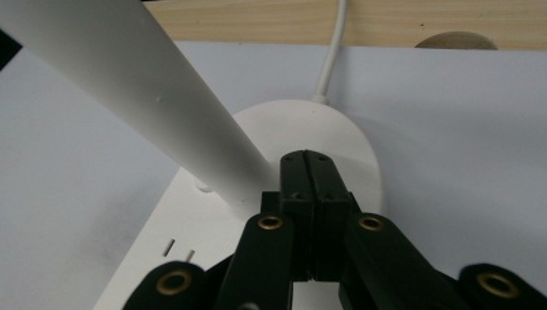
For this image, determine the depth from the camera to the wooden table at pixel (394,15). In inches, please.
8.8
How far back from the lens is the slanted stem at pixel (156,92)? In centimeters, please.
6.7
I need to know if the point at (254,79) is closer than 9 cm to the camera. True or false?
False
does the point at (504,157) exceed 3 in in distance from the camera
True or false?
True
